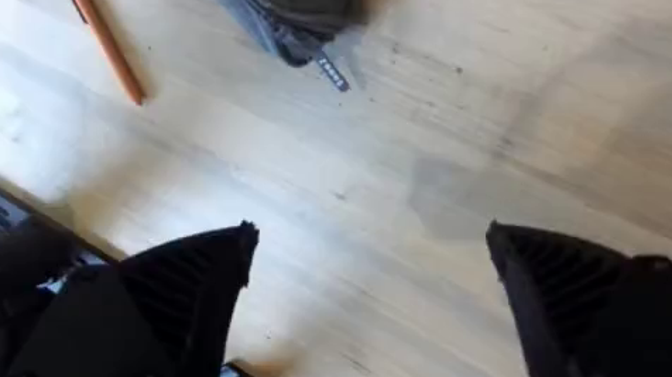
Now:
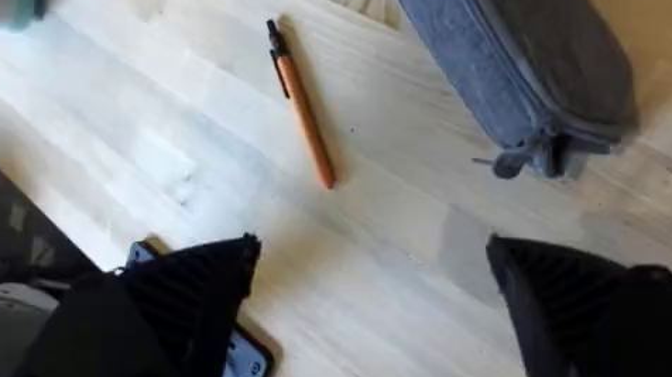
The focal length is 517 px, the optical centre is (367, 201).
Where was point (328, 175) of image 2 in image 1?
[135, 93]
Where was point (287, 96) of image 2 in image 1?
[85, 21]
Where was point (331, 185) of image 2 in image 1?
[140, 101]
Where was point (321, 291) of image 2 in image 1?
[152, 201]
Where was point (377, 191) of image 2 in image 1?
[180, 102]
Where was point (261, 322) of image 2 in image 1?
[108, 239]
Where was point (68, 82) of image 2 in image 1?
out of view
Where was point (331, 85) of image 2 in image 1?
[123, 6]
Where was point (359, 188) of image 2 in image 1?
[165, 101]
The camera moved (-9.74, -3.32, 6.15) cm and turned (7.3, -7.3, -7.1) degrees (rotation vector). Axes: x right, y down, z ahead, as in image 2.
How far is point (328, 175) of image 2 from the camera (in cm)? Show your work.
Match in image 1: (135, 93)
Lens distortion: small
Corrected for the turn = (135, 93) rotated by (-7.3, 7.3, 7.1) degrees = (224, 142)
Shift in x = 224 - 328 = -104 px
Pixels from centre = 224 - 367 = -143 px
Depth = (focal length × move right - pixels from centre × move ahead) / shift = (517 × (-9.74) - (-143) × 6.15) / (-104) = (-5035.58 - (-879.45)) / (-104) = -4156.13 / (-104) = 40.0 cm
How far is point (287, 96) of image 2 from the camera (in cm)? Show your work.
Match in image 1: (85, 21)
Lens distortion: small
Corrected for the turn = (85, 21) rotated by (-7.3, 7.3, 7.1) degrees = (192, 73)
Shift in x = 192 - 287 = -95 px
Pixels from centre = 192 - 367 = -175 px
Depth = (focal length × move right - pixels from centre × move ahead) / shift = (517 × (-9.74) - (-175) × 6.15) / (-95) = (-5035.58 - (-1076.25)) / (-95) = -3959.33 / (-95) = 41.7 cm
